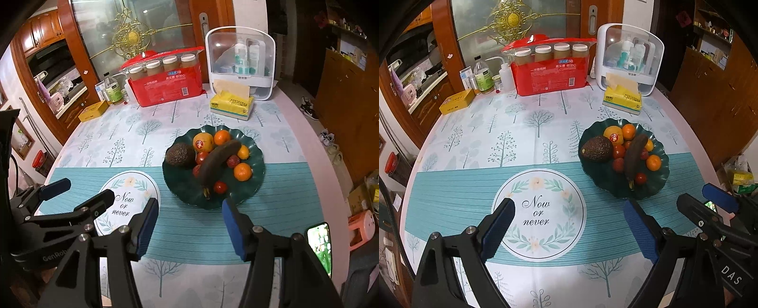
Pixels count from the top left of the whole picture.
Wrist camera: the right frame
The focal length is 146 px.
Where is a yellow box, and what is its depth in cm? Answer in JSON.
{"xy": [455, 101], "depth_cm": 47.1}
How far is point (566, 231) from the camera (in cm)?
25.6
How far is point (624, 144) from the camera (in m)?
0.340
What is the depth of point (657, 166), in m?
0.297
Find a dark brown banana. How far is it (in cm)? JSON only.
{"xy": [633, 157], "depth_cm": 27.8}
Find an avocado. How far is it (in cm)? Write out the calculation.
Position in the image: (597, 148)
Edge pixels: (581, 148), (612, 149)
Apparent size = √((612 - 581)² + (149 - 148)²) = 31 px
Physical size ≈ 6.8 cm
Depth = focal length × physical size / apparent size = 146 × 6.8 / 31 = 32.0 cm
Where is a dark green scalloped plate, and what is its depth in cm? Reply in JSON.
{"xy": [661, 174], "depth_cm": 29.8}
